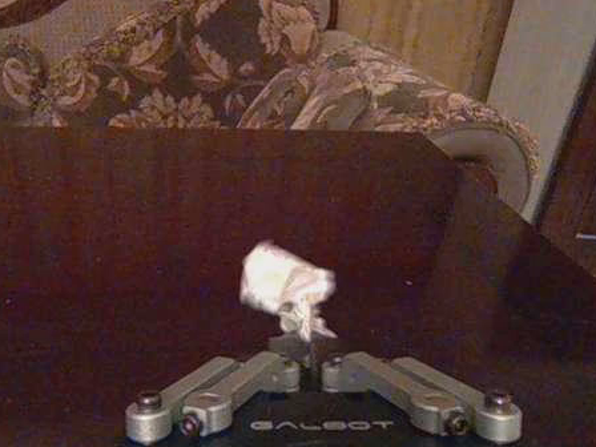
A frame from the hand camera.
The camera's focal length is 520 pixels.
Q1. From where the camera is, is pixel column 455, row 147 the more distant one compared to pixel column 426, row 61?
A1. No.

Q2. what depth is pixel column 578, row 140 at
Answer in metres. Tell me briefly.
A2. I'd say 1.62 metres.

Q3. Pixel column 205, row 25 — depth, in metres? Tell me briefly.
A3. Somewhere near 1.28 metres.

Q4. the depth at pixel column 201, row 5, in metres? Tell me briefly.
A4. Somewhere near 1.27 metres.

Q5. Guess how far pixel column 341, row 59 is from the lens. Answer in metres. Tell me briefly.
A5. The depth is 1.33 metres.

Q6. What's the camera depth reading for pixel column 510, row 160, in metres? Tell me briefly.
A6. Roughly 0.97 metres from the viewpoint.

